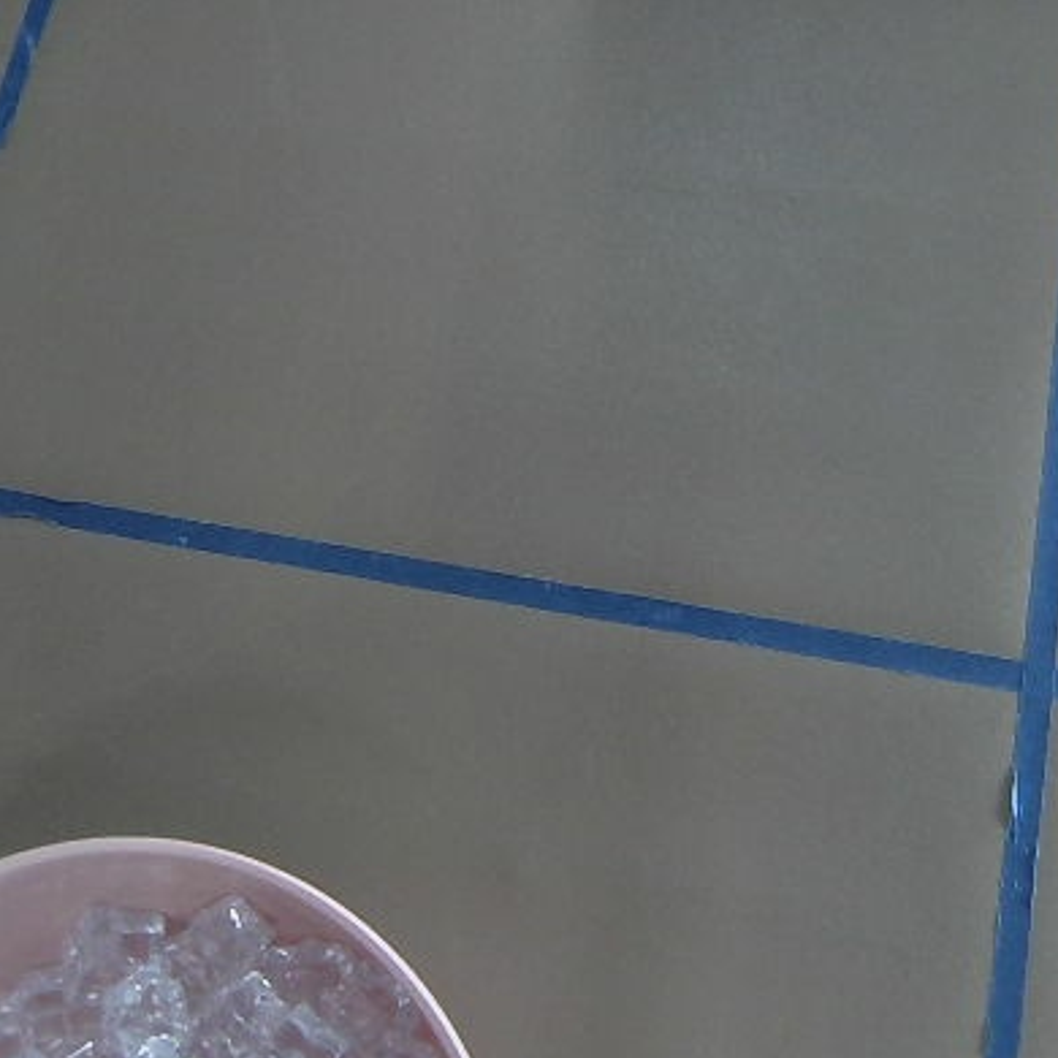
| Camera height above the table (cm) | 42 |
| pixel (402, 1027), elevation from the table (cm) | 4 |
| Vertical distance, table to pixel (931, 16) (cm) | 0 |
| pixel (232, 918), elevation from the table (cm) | 5 |
